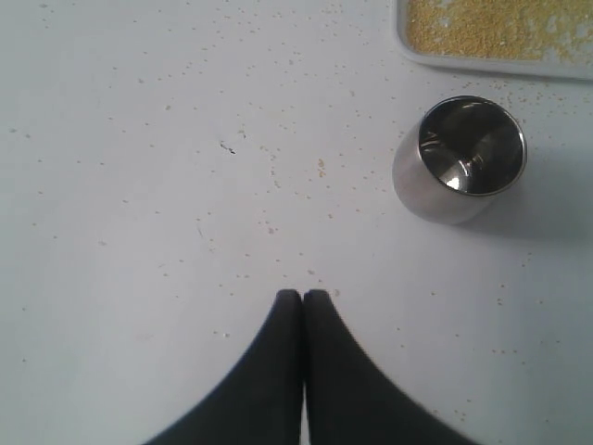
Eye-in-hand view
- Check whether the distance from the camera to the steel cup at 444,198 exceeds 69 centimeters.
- No.
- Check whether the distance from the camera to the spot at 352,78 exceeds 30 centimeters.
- Yes.
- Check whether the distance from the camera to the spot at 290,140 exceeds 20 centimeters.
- Yes.
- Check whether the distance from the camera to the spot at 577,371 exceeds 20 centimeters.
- Yes.
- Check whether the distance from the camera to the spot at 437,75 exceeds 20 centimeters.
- Yes.
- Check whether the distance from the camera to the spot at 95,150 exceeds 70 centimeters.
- No.
